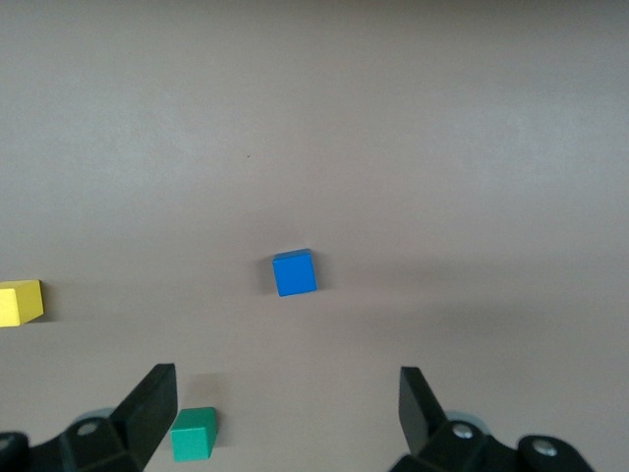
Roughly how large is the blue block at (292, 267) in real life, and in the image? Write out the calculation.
True size ≈ 5.5 cm
Edge pixels: (290, 252), (298, 293)
Size in the image = √((298 - 290)² + (293 - 252)²) = 42 px
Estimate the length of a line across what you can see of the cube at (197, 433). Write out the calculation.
True size ≈ 6.3 cm
Edge pixels: (171, 436), (216, 432)
Size in the image = √((216 - 171)² + (436 - 432)²) = 45 px
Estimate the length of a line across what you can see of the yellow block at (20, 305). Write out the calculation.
True size ≈ 5.5 cm
Edge pixels: (19, 281), (22, 324)
Size in the image = √((22 - 19)² + (324 - 281)²) = 43 px
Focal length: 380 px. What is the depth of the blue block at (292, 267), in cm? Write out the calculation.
Distance = focal length × true size / size in the image = 380 × 5.5 / 42 = 49.8 cm
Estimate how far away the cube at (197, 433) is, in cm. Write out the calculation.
Distance = focal length × true size / size in the image = 380 × 6.3 / 45 = 53.2 cm
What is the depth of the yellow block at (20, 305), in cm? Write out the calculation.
Distance = focal length × true size / size in the image = 380 × 5.5 / 43 = 48.6 cm
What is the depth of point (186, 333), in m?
0.545
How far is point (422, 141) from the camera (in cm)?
52.7
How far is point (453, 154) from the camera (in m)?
0.532
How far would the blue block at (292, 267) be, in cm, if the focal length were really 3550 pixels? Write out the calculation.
Distance = focal length × true size / size in the image = 3550 × 5.5 / 42 = 464.9 cm
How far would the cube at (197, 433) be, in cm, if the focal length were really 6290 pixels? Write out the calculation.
Distance = focal length × true size / size in the image = 6290 × 6.3 / 45 = 880.6 cm
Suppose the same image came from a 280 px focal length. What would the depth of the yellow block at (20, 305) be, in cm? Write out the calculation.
Distance = focal length × true size / size in the image = 280 × 5.5 / 43 = 35.8 cm
